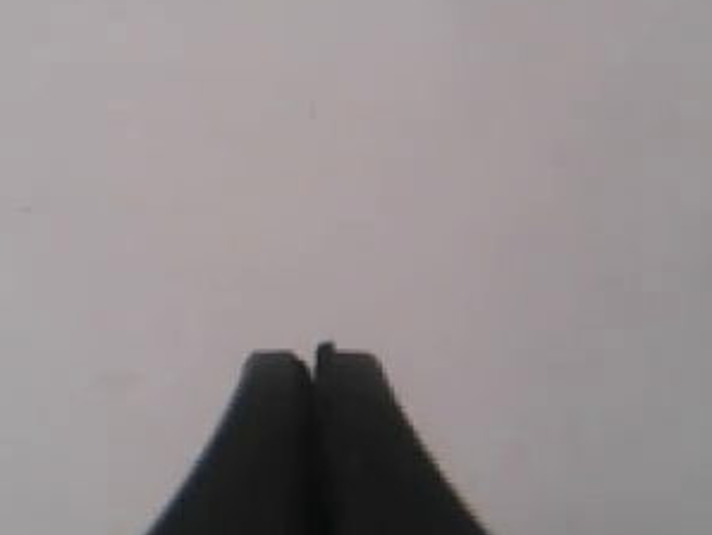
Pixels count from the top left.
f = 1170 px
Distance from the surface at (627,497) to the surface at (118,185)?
I get 15.5 centimeters.
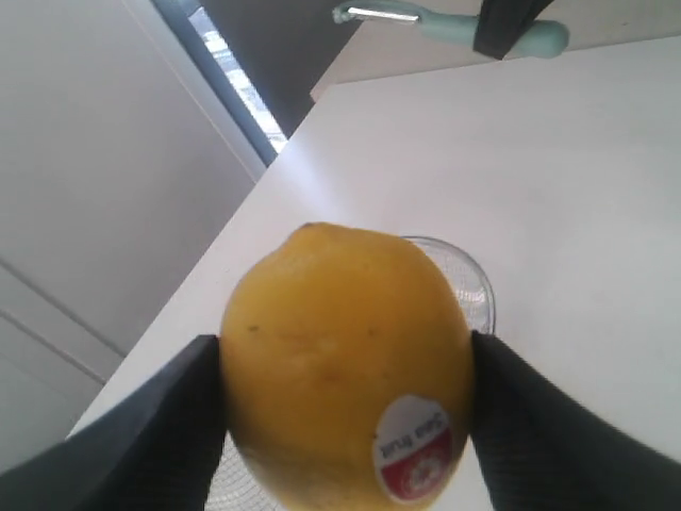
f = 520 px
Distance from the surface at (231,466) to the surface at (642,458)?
I get 42.3 centimeters.
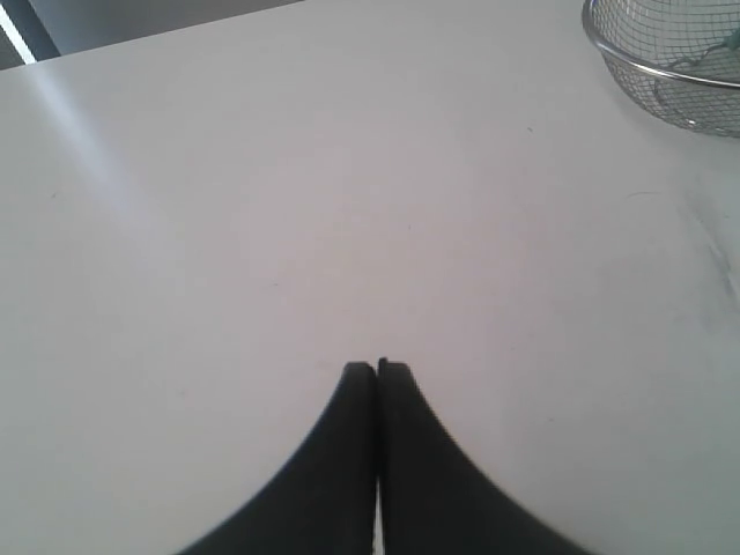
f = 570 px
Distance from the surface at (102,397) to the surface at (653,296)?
I get 27.5 centimeters.
